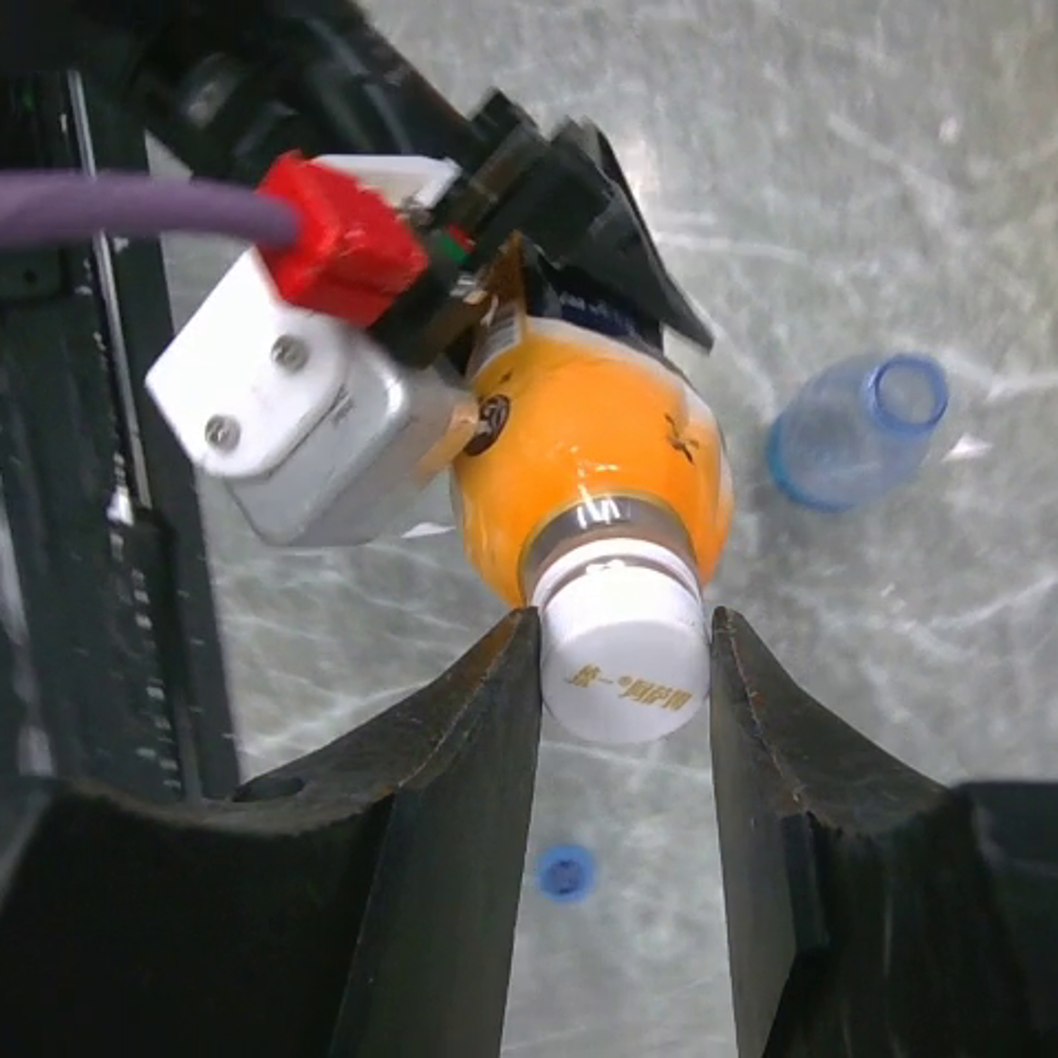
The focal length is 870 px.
Would the bottle at (x=591, y=479) need a longer hook than the small round blue plastic cap at (x=567, y=865) to pull it in to the camera?
Answer: no
If both were the same real size, which would look bigger in the photo: the small round blue plastic cap at (x=567, y=865) or the white cap at (x=627, y=662)?
Answer: the white cap
If objects were handed over in order from the top of the image to the bottom, which of the small round blue plastic cap at (x=567, y=865) or the white cap at (x=627, y=662) would be handed over last?
Answer: the small round blue plastic cap
